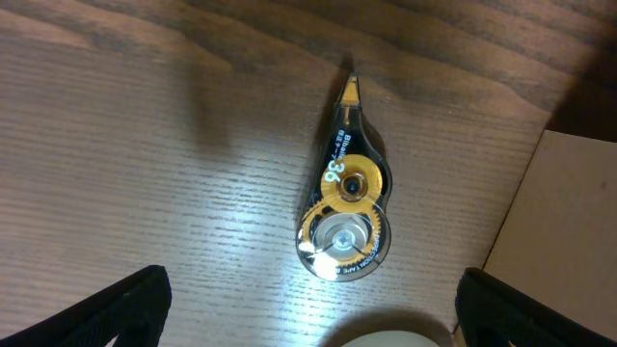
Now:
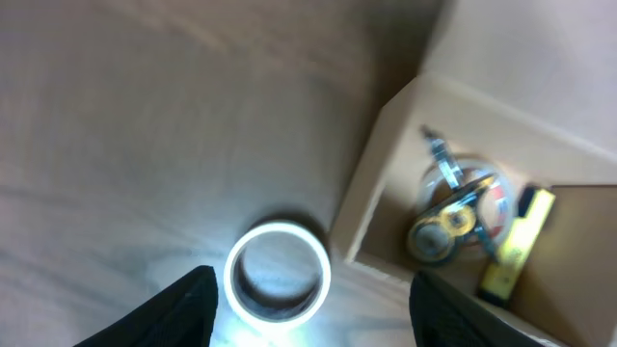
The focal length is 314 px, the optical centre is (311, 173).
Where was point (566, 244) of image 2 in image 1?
out of view
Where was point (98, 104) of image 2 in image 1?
[20, 218]
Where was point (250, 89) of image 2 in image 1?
[294, 135]
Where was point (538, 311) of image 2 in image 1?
out of view
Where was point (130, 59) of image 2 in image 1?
[39, 121]
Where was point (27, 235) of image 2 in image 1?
out of view
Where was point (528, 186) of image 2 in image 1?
out of view
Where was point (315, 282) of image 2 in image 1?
out of view
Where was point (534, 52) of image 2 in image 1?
out of view
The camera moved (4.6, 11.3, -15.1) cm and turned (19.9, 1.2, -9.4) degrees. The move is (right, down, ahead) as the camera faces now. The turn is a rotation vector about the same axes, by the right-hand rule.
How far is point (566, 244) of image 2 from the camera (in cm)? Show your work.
In image 1: out of view, so can't triangulate
Depth: about 26.2 cm
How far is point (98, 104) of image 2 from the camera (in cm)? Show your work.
In image 1: (20, 218)
Lens distortion: small
Without the rotation = (20, 218) rotated by (-19.9, -1.2, 9.4) degrees = (-33, 284)
Disparity in y = 284 - 104 = 180 px
Pixels from centre = 284 - 173 = 111 px
Depth = (focal length * move down - pixels from centre * move ahead) / disparity = (314 * 11.3 - 111 * (-15.1)) / 180 = (3548.2 - (-1676.1)) / 180 = 5224.3 / 180 = 29.0 cm
